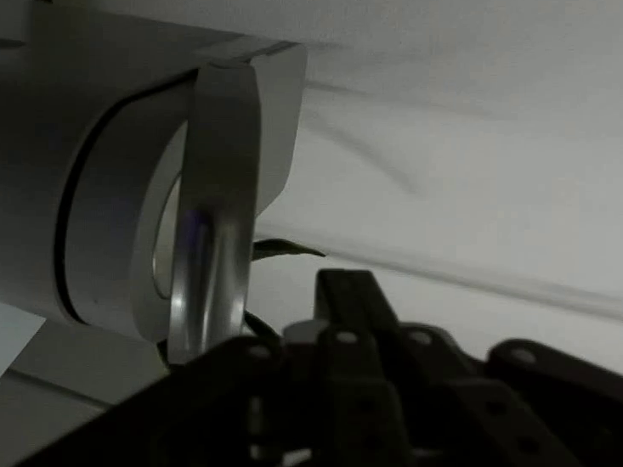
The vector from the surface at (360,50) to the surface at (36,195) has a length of 54.0 cm.
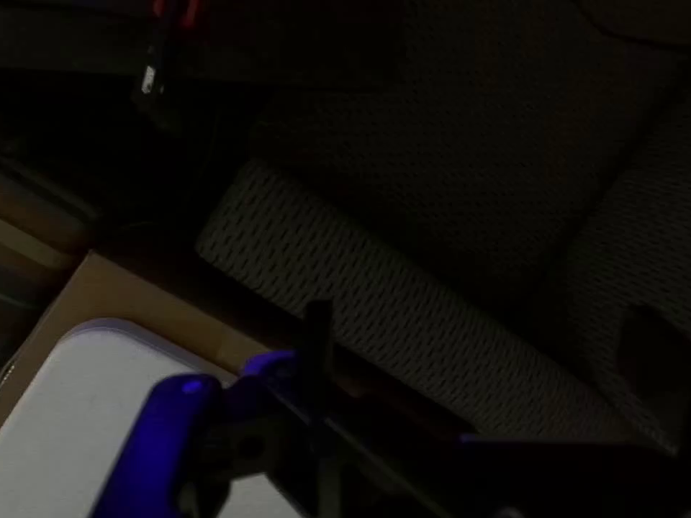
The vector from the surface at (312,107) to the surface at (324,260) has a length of 20.3 cm.
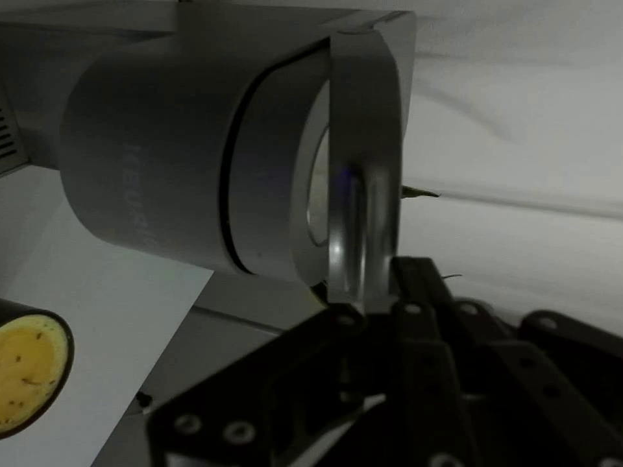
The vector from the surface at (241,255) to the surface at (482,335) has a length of 12.2 cm.
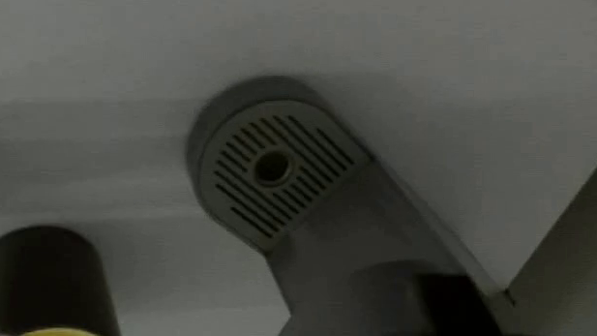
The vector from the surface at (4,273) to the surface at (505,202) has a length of 40.4 cm.
